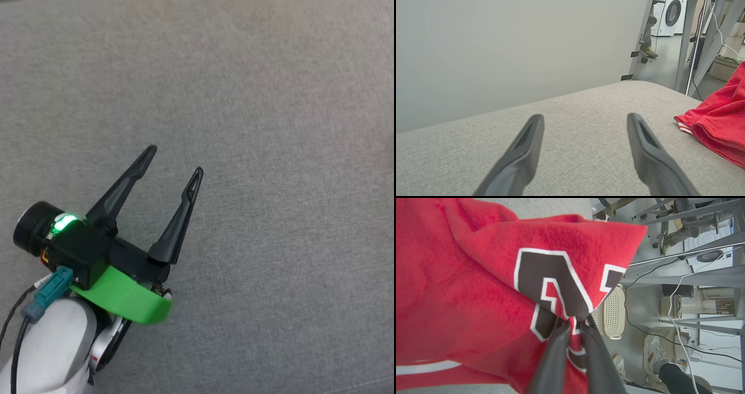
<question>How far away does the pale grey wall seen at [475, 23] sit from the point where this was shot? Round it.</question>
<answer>0.47 m</answer>
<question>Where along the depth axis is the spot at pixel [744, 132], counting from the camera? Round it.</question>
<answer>0.31 m</answer>
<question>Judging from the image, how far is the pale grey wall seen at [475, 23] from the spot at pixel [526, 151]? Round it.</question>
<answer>0.47 m</answer>
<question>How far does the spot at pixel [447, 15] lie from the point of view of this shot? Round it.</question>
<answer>0.44 m</answer>
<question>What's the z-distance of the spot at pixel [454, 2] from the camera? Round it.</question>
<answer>0.43 m</answer>
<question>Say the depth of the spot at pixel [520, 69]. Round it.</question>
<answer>0.58 m</answer>
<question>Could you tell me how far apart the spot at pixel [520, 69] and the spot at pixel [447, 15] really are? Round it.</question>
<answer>0.20 m</answer>
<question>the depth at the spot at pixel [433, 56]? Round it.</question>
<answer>0.45 m</answer>
